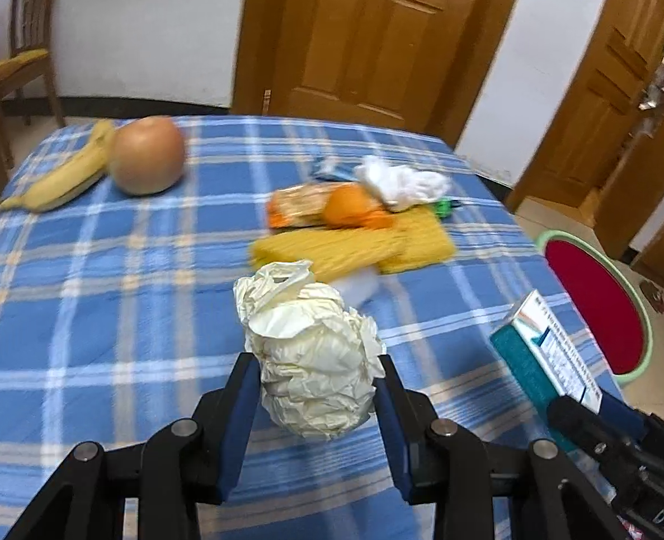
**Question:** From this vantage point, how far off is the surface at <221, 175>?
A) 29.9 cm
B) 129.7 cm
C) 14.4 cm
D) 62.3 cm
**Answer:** A

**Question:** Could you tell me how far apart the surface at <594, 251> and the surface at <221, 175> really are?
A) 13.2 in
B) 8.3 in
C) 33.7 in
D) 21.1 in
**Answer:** D

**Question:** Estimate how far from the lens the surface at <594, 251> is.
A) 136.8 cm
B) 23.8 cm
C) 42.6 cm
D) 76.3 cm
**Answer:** C

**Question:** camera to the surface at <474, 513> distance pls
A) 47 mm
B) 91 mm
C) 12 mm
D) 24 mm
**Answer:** A

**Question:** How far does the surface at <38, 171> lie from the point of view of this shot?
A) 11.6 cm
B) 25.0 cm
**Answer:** B

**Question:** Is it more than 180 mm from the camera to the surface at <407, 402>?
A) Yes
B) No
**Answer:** B

